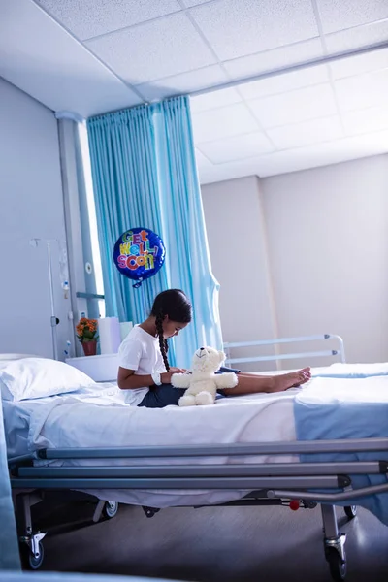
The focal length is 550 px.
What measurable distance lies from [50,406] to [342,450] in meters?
1.18

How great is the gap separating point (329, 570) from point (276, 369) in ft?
13.0

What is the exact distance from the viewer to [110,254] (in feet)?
13.5

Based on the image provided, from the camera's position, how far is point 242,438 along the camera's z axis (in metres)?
1.90

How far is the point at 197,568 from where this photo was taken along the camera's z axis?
1.99 m

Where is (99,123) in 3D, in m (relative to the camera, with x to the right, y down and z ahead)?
(-0.73, -1.28, 4.20)

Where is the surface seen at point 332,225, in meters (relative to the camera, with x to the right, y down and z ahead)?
(1.46, -0.69, 5.79)

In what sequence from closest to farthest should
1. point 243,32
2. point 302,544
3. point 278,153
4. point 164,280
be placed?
point 302,544
point 243,32
point 164,280
point 278,153

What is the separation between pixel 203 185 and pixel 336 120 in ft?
6.18

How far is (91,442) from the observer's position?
2.09 metres

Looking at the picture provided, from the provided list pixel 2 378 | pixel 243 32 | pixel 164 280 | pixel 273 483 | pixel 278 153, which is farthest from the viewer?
pixel 278 153

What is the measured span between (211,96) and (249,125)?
0.67m

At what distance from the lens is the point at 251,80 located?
150 inches

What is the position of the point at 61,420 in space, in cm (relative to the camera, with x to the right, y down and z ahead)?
(-53, 51, 218)

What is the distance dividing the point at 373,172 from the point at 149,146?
8.99ft

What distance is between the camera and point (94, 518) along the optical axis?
2.54m

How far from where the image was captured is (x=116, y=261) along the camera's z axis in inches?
152

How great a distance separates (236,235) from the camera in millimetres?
5980

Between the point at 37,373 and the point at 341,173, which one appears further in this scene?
the point at 341,173

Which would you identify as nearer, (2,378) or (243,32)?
(2,378)

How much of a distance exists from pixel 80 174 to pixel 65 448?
2630 millimetres

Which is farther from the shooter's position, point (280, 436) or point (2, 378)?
point (2, 378)

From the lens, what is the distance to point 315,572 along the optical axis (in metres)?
1.86
